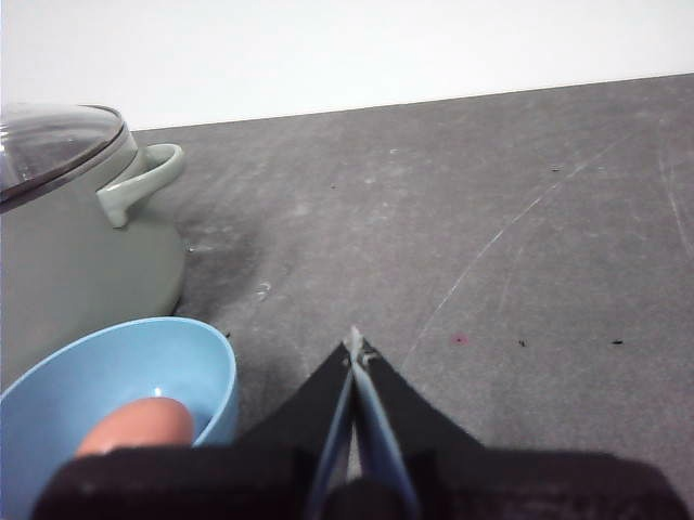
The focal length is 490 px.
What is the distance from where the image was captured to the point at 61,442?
0.253m

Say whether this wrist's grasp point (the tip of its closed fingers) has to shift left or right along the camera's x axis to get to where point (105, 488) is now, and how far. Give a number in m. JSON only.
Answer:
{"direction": "left", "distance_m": 0.026}

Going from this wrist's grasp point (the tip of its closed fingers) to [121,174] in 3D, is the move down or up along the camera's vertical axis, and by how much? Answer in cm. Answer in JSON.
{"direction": "up", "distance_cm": 7.6}

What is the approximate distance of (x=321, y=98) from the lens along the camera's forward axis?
2.501ft

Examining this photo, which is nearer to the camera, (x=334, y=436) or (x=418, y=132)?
(x=334, y=436)

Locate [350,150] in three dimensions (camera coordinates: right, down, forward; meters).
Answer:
(-0.006, -0.137, 0.616)

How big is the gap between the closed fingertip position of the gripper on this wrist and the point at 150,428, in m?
0.147

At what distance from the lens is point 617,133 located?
0.529 meters

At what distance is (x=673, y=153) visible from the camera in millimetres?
472

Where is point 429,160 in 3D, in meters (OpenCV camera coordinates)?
(0.083, -0.110, 0.548)

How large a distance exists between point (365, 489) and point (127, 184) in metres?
0.257

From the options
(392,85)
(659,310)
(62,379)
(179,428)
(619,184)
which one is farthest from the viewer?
(392,85)

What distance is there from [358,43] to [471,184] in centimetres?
34.7

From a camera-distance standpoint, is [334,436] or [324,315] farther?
[324,315]

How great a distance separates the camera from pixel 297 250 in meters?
0.429

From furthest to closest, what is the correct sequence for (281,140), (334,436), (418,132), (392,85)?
1. (392,85)
2. (281,140)
3. (418,132)
4. (334,436)

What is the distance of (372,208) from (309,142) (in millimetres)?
234

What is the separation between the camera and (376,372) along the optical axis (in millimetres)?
108

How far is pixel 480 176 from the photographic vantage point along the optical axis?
1.625 feet

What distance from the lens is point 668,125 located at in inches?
20.76

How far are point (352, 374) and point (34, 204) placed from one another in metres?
0.219

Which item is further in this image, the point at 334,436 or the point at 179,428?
the point at 179,428

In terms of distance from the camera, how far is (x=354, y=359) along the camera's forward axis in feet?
0.378

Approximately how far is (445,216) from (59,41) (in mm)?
710

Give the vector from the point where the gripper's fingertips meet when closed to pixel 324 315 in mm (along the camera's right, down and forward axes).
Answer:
(-22, 15, 214)

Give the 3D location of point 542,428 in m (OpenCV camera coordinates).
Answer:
(0.093, 0.085, 0.246)
